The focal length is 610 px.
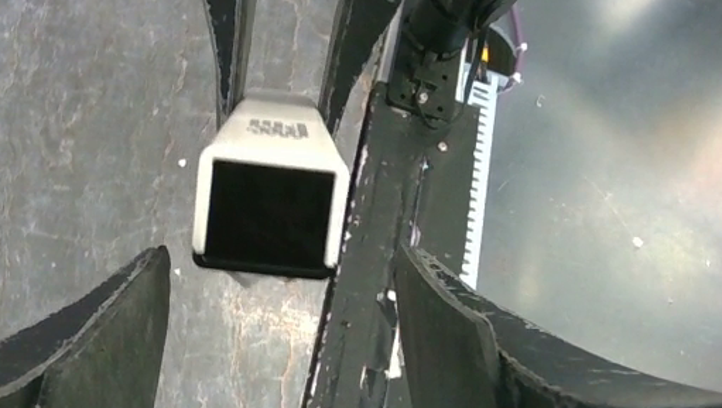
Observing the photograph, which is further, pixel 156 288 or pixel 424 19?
pixel 424 19

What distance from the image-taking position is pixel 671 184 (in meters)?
0.697

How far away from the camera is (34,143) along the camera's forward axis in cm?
48.4

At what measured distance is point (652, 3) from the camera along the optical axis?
804 mm

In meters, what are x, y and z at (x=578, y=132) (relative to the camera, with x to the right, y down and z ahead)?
(0.230, -0.078, 0.681)

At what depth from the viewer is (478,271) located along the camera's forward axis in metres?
0.578

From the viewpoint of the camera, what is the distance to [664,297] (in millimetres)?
637

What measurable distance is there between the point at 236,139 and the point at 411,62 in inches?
20.70

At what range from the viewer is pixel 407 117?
613mm

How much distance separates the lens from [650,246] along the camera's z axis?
655 mm

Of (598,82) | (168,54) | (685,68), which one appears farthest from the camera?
(685,68)

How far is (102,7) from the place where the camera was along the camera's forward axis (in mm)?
551

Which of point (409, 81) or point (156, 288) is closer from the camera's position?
point (156, 288)

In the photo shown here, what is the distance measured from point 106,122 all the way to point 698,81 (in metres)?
0.685

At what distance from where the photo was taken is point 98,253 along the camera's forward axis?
47.1cm

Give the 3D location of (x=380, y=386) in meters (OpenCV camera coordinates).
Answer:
(0.014, 0.149, 0.509)

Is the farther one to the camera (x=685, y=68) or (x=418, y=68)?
(x=685, y=68)

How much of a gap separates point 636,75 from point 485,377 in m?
0.746

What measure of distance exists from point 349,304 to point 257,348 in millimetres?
87

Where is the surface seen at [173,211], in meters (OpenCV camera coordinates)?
(-0.161, 0.006, 0.505)

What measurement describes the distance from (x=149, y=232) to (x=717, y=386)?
0.545 meters

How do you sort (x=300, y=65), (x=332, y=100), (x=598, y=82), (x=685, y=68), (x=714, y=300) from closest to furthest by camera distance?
(x=332, y=100)
(x=300, y=65)
(x=714, y=300)
(x=598, y=82)
(x=685, y=68)

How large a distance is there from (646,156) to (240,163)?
674 mm
